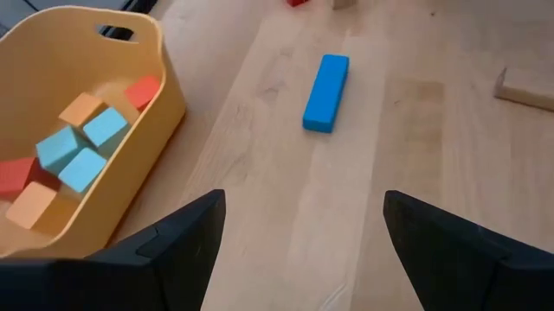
Prompt: Say right or left: where is the orange brick at [141, 92] relative to the gripper jaws in the photo?
Response: left

Prompt: The blue brick at [324, 102] is fixed in place; which horizontal direction should the orange brick at [141, 92] be shifted to reach it?
Response: right

Prompt: Avoiding the orange brick at [141, 92]: gripper up or down in frame?
Response: down

